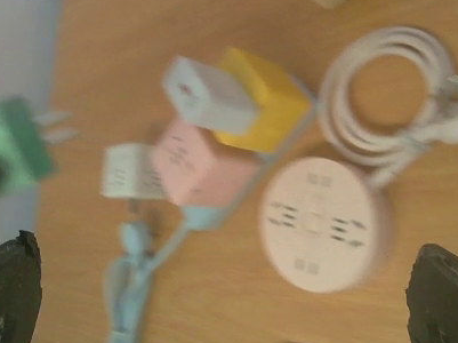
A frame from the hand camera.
[request] If columns are counted from the image's right edge, is the pink socket block near (202,173)'s column number minus the yellow socket block near (281,100)'s positive or negative?
(A) positive
(B) negative
[reply] (A) positive
[request] As the camera sees it, on which side, right or left, is the pink socket block near (202,173) free to be touched without a sideways swipe also catching the yellow socket block near (281,100)?
(A) left
(B) right
[reply] (A) left
